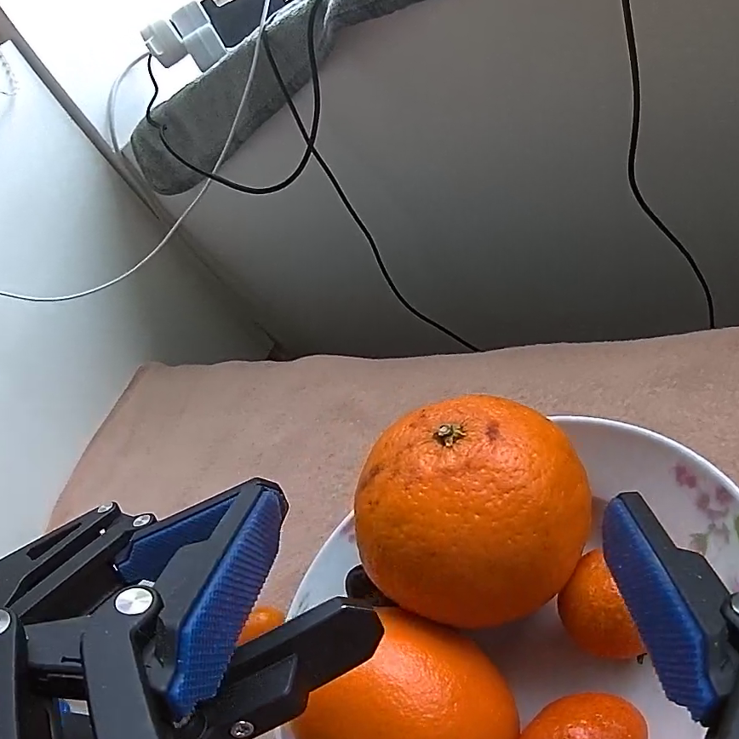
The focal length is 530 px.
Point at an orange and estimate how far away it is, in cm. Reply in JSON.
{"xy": [473, 492], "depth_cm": 13.4}
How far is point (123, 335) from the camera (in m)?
0.49
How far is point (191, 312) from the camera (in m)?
0.57
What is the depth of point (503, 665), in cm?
16.3
